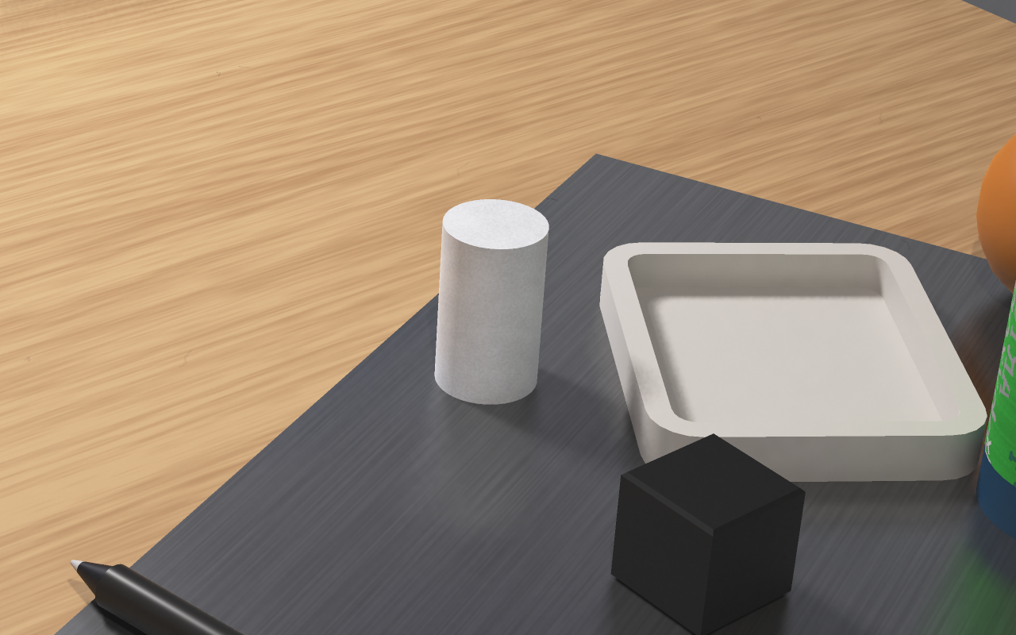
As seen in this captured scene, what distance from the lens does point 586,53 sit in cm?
89.7

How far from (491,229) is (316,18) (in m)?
0.28

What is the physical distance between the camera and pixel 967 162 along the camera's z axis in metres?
0.83

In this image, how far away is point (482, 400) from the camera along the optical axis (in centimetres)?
67.1

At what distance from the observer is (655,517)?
58.2 centimetres

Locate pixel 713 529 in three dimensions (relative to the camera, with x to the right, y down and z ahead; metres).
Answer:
(0.049, 0.051, 0.568)

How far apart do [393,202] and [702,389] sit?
0.15 metres

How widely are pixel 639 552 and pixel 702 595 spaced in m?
0.02

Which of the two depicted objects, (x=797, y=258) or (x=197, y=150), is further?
(x=197, y=150)

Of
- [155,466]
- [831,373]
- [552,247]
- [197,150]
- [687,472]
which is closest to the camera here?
[687,472]

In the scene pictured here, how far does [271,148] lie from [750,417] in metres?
0.22

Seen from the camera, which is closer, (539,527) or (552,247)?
(539,527)

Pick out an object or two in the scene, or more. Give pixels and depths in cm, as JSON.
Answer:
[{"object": "cube", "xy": [706, 533], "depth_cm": 56.9}]

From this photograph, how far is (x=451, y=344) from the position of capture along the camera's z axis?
2.188 ft

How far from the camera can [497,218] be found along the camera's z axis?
662 millimetres

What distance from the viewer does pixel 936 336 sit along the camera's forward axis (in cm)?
69.1

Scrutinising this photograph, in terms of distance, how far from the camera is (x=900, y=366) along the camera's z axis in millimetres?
698

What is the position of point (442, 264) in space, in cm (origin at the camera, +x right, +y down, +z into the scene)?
(-1.8, -1.5, 66.1)
